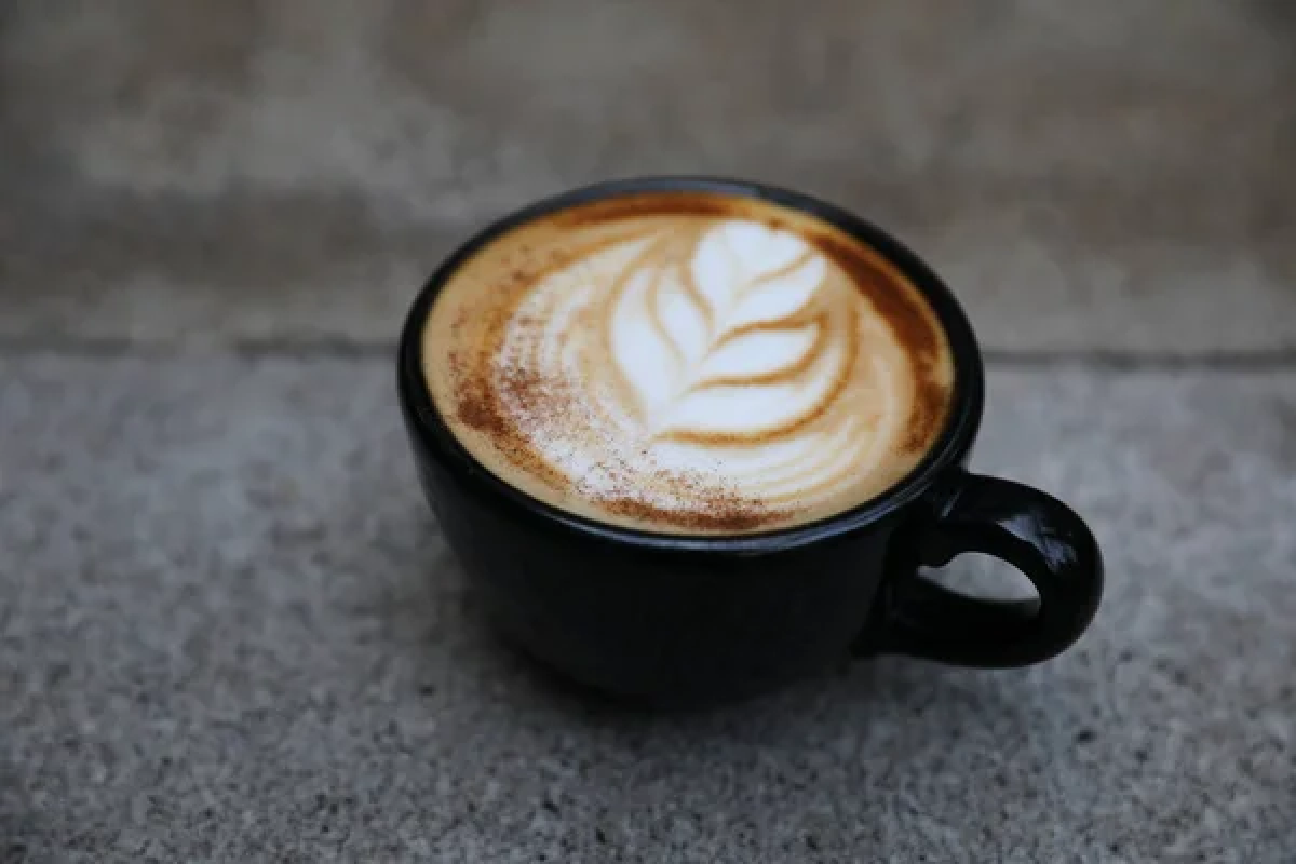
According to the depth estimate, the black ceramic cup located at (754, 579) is 355 mm from the camera.
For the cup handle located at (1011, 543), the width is 34 mm.
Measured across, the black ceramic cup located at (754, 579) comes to 113 mm.
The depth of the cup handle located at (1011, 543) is 360 mm.
